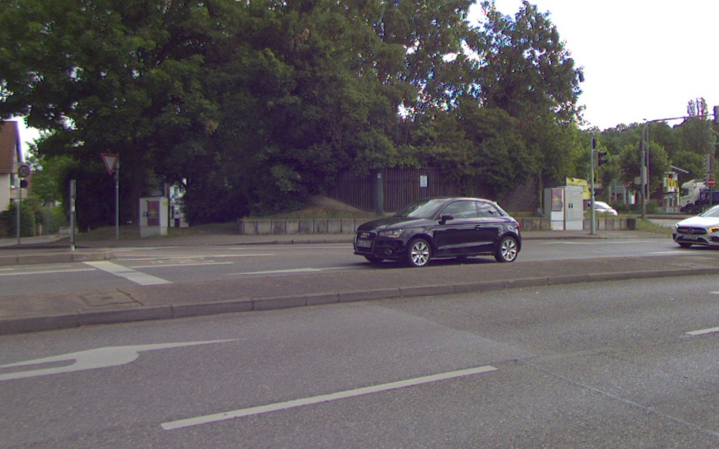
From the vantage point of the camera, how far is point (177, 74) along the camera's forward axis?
72.4 ft

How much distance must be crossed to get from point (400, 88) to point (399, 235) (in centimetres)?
1409

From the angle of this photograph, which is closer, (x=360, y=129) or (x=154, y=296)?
(x=154, y=296)

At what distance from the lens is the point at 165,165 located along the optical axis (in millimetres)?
51471

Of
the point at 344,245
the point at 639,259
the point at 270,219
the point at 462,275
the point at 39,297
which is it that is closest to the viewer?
the point at 39,297

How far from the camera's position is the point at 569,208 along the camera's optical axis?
1071 inches

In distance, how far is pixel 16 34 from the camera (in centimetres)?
2060

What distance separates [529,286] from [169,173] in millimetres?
46900

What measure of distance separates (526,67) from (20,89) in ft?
68.5

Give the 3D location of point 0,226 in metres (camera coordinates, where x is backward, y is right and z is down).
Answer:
(-52.41, -30.49, 0.18)

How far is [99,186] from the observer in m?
33.2

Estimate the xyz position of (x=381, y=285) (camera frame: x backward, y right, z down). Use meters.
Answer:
(-8.87, 0.30, 0.83)

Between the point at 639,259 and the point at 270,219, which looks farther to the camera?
the point at 270,219

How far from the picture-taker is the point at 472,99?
1049 inches

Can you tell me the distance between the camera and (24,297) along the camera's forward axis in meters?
7.07

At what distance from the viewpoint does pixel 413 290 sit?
357 inches

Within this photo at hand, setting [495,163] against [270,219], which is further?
[495,163]

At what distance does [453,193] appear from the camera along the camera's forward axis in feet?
83.9

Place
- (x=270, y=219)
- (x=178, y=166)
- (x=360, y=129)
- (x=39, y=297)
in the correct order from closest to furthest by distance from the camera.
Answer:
(x=39, y=297)
(x=270, y=219)
(x=360, y=129)
(x=178, y=166)

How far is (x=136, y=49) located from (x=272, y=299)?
2011 cm

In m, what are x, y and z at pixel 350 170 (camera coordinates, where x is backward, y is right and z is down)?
(-24.59, -0.35, -2.03)

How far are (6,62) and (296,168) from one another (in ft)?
34.8

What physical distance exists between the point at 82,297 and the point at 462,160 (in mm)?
19494
